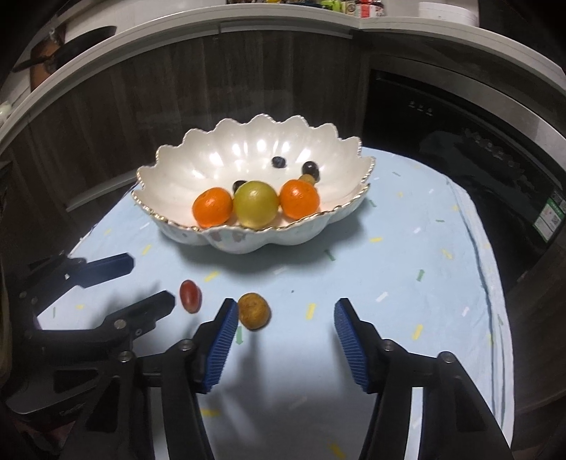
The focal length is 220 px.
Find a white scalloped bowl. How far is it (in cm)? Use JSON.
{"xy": [184, 170], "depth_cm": 28.6}
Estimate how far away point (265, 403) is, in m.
0.12
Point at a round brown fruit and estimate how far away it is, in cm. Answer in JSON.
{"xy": [253, 311], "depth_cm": 15.3}
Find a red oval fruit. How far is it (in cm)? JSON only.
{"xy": [191, 296], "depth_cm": 16.8}
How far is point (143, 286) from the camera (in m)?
0.18
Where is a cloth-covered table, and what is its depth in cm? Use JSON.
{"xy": [460, 247], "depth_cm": 20.8}
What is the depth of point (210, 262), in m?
0.21
